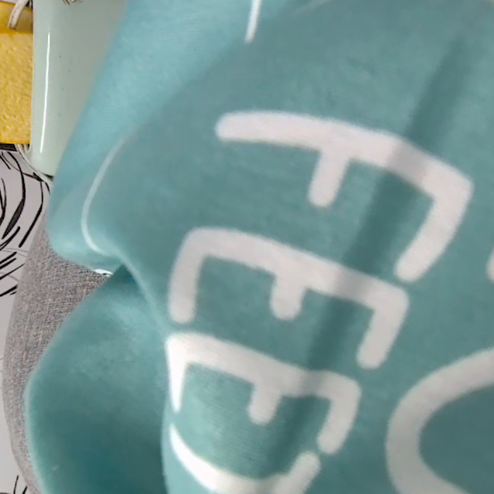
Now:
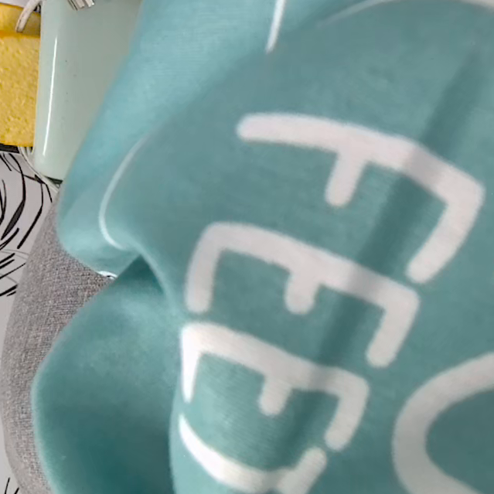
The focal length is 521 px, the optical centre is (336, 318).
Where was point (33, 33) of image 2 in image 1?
[26, 29]
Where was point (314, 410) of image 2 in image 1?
[305, 416]
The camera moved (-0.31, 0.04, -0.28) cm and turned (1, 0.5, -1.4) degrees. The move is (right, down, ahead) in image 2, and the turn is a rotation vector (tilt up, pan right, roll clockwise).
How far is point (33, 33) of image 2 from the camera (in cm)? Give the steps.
Same point in image 1: (26, 29)
Lens distortion: small, but non-square pixels can throw off triangulation
Estimated depth ≈ 52.6 cm
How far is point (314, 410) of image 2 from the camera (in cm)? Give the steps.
Same point in image 1: (305, 416)
Lens distortion: small, but non-square pixels can throw off triangulation
Estimated depth ≈ 8.2 cm
